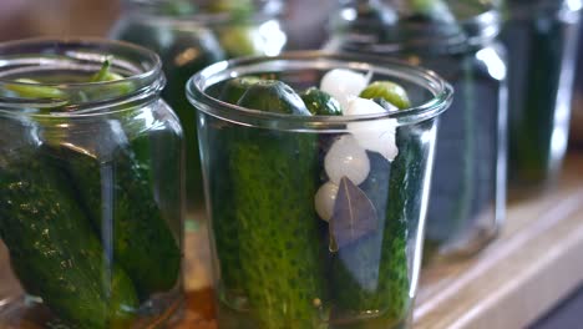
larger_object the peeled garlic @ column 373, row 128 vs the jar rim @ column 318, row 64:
jar rim
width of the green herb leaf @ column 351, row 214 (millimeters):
23
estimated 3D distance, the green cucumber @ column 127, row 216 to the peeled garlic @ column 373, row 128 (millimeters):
105
